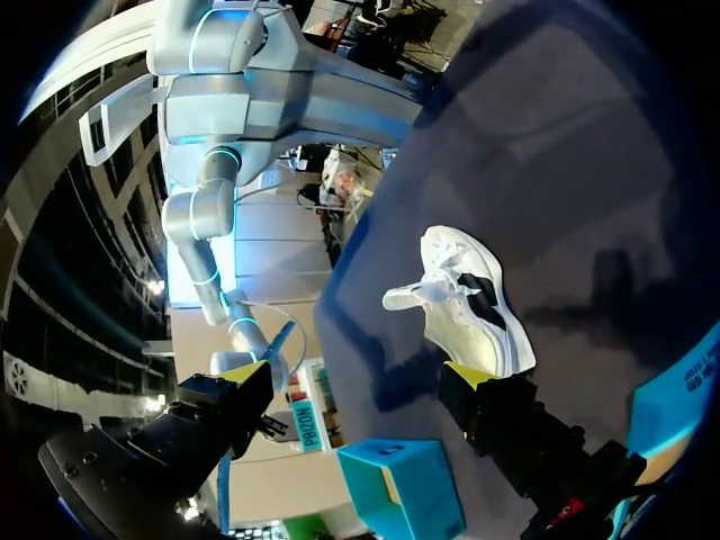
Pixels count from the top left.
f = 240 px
Determine whether the surface at 464,278 is positioned at a distance of less than 20 centimetres from the camera. Return JSON. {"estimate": false}
Which is the closer of the two, the surface at 520,194 or the surface at 438,455? Return JSON. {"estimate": "surface at 520,194"}
Could you check if the surface at 358,135 is closer to the camera than 200 centimetres? Return JSON. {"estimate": true}
How do the surface at 443,290 and the surface at 296,135 compare, which is closer to the camera? Return JSON. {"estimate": "surface at 443,290"}
